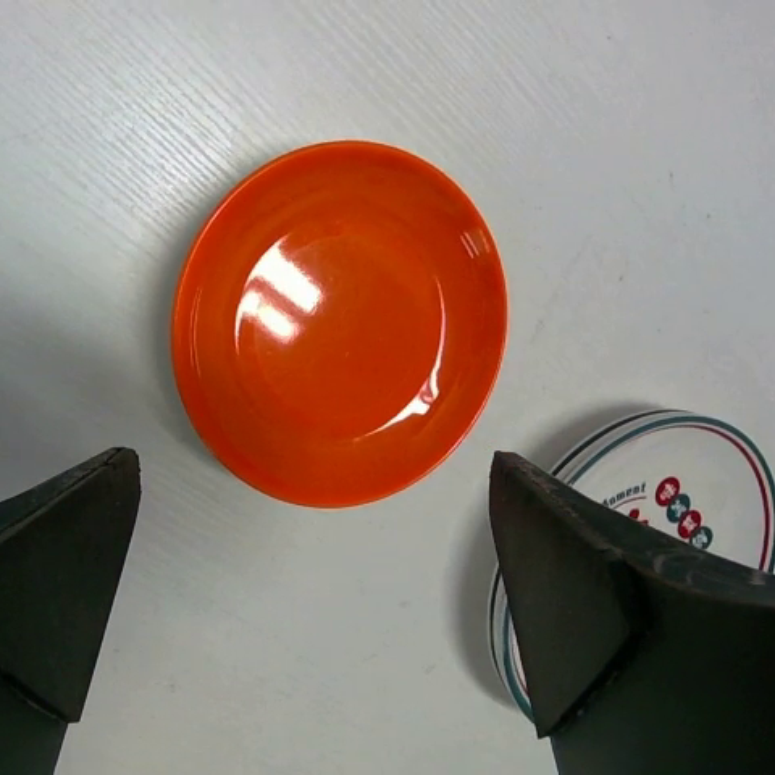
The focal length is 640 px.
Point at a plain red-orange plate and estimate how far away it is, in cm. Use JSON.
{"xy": [338, 323], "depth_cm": 27.7}
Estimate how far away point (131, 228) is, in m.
0.248
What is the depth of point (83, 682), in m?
0.119
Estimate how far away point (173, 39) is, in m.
0.239
